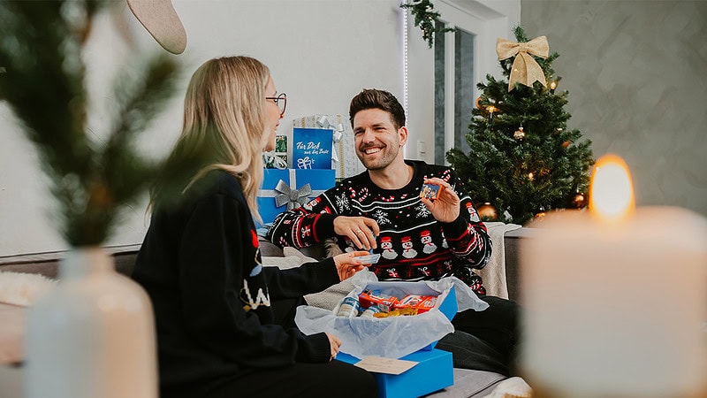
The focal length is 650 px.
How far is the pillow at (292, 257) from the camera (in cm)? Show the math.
Edge pixels: (261, 256), (317, 261)
Actual size ≈ 16.6 cm
Apparent size = sqrt((317 - 261)^2 + (261 - 256)^2) = 56 px
Depth = focal length * actual size / apparent size = 650 * 16.6 / 56 = 192.7 cm
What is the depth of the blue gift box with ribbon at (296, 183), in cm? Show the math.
Edge pixels: (261, 186), (334, 186)
Actual size ≈ 26.9 cm
Apparent size = 334 - 261 = 73 px
Depth = focal length * actual size / apparent size = 650 * 26.9 / 73 = 239.5 cm
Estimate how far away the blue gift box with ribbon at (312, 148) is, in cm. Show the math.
Edge pixels: (291, 148), (332, 148)
Actual size ≈ 16.4 cm
Apparent size = 332 - 291 = 41 px
Depth = focal length * actual size / apparent size = 650 * 16.4 / 41 = 260.0 cm
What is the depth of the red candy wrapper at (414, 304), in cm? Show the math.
Edge pixels: (396, 303), (435, 306)
Actual size ≈ 10.3 cm
Apparent size = sqrt((435 - 396)^2 + (306 - 303)^2) = 39 px
Depth = focal length * actual size / apparent size = 650 * 10.3 / 39 = 171.7 cm
